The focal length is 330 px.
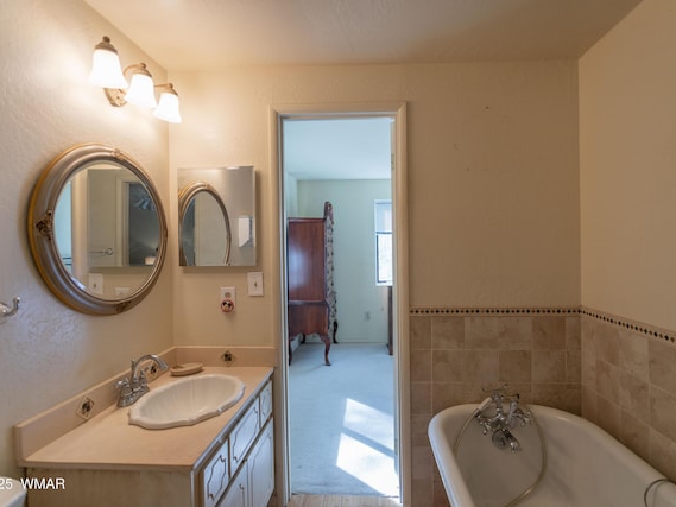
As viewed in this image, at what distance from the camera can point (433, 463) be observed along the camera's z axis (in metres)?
1.67

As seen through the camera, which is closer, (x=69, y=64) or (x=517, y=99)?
(x=69, y=64)

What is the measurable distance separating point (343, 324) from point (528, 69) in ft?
12.1

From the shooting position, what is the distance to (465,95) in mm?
1661

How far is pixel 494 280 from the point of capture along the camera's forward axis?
65.2 inches

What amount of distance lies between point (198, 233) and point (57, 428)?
0.95 metres

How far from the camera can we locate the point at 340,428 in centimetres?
252

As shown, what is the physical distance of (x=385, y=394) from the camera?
3072mm

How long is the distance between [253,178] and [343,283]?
3.09 metres

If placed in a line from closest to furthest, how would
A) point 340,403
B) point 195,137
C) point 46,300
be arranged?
point 46,300 < point 195,137 < point 340,403

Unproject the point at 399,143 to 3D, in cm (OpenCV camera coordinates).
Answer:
(32, -56, 167)

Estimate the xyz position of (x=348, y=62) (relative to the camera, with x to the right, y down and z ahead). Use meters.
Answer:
(0.06, -0.97, 1.68)

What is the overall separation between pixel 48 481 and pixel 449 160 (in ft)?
6.48

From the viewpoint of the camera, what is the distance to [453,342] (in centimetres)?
166

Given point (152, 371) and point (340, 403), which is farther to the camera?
point (340, 403)

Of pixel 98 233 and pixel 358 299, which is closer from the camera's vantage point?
pixel 98 233

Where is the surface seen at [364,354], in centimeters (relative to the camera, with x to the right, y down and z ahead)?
(34, 128, 421)

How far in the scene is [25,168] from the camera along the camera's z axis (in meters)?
1.09

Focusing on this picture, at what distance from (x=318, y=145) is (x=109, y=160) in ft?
6.82

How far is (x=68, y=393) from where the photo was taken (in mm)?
1216

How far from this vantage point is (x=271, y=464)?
5.58 ft

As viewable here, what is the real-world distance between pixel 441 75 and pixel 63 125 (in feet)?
5.35

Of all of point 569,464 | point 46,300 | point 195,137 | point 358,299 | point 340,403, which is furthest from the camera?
point 358,299
